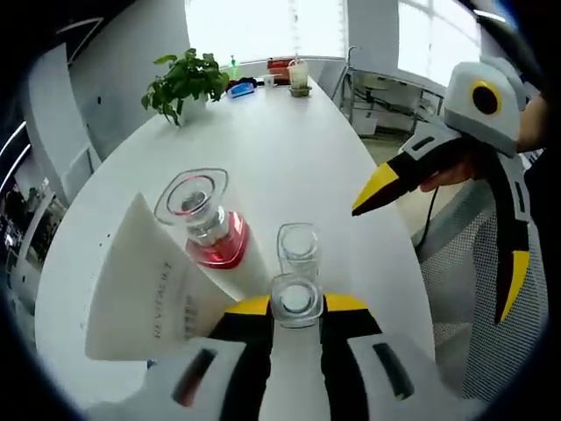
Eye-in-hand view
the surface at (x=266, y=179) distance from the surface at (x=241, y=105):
56.5 cm
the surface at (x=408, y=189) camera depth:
13.2 cm
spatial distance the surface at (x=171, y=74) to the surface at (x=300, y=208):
70.2 cm
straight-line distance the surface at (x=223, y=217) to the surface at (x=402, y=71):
269.6 cm
